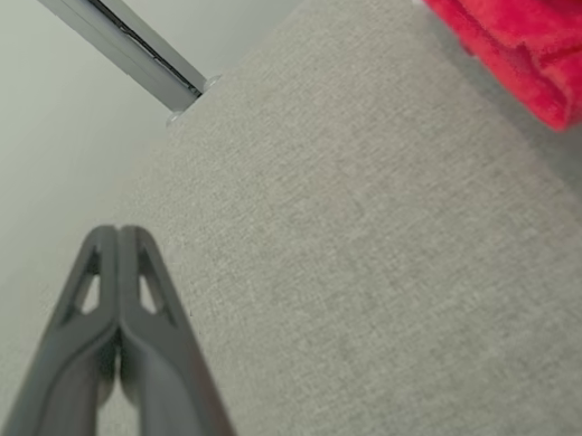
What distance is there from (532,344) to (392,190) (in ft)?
0.259

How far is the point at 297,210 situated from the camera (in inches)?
10.21

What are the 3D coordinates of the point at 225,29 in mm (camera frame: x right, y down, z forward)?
(-79, -233, 676)

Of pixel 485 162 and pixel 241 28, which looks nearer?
pixel 485 162

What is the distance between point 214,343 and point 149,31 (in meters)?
0.515

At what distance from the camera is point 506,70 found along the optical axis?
0.177 m

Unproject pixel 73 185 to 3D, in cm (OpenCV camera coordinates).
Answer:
(-31.0, -5.0, 75.0)

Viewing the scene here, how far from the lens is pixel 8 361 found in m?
0.359

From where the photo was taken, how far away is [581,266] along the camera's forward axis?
0.180m

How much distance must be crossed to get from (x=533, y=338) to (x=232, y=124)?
223mm

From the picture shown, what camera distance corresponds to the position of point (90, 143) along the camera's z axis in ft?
2.356

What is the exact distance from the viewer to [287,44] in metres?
0.376

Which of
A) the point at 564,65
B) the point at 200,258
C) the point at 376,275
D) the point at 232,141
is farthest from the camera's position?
the point at 232,141

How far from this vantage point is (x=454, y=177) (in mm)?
220

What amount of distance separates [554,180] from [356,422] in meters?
0.098

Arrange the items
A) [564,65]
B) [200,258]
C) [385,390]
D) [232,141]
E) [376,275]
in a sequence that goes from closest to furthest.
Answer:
1. [564,65]
2. [385,390]
3. [376,275]
4. [200,258]
5. [232,141]

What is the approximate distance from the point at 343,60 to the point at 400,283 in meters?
0.147

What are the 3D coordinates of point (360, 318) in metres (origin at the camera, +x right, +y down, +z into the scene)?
(0.023, 0.035, 0.209)

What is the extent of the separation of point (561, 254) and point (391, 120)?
9.6 centimetres

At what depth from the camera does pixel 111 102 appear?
0.689 meters

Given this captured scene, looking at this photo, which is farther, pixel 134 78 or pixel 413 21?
pixel 134 78

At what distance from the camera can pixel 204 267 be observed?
276 mm

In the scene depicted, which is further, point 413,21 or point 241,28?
point 241,28
